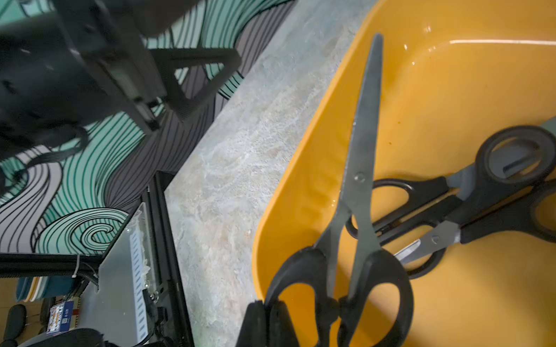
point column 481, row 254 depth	14.5 cm
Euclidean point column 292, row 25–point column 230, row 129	14.9 cm
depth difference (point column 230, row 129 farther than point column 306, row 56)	6.0 cm
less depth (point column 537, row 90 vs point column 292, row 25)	point column 537, row 90
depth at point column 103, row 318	45.3 cm
